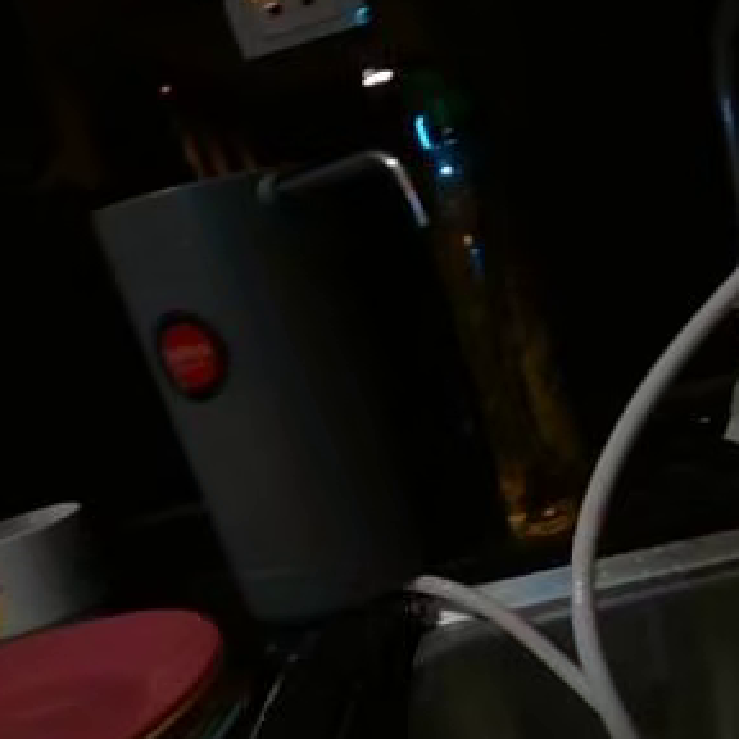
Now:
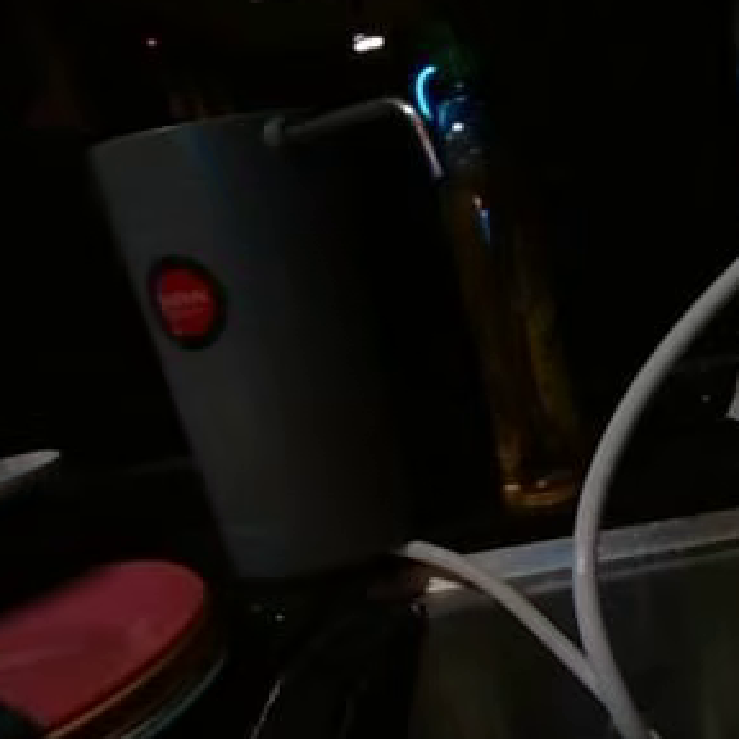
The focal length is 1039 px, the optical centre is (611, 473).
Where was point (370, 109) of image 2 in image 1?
[355, 163]
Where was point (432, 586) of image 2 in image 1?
[443, 619]
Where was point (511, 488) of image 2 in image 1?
[517, 519]
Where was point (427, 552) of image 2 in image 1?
[435, 586]
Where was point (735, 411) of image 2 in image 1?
[731, 433]
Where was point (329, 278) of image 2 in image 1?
[327, 324]
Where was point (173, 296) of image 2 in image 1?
[177, 350]
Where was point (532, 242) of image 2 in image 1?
[524, 278]
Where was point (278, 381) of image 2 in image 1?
[282, 426]
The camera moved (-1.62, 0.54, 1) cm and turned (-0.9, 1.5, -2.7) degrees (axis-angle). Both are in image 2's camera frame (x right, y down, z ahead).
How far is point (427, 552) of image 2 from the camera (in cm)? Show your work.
Same point in image 1: (435, 586)
Lens distortion: small
Corrected for the turn = (435, 586) rotated by (0.9, -1.5, 2.7) degrees = (402, 561)
Disparity in x = 402 - 427 = -25 px
Pixels from centre = 402 - 611 = -209 px
Depth = (focal length * move right - pixels from centre * move ahead) / disparity = (1039 * (-1.62) - (-209) * 1) / (-25) = (-1683.18 - (-209)) / (-25) = -1474.18 / (-25) = 59.0 cm
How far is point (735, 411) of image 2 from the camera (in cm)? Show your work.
Same point in image 1: (731, 433)
Lens distortion: small
Corrected for the turn = (731, 433) rotated by (0.9, -1.5, 2.7) degrees = (706, 422)
Disparity in x = 706 - 735 = -29 px
Pixels from centre = 706 - 611 = 95 px
Depth = (focal length * move right - pixels from centre * move ahead) / disparity = (1039 * (-1.62) - 95 * 1) / (-29) = (-1683.18 - 95) / (-29) = -1778.18 / (-29) = 61.3 cm
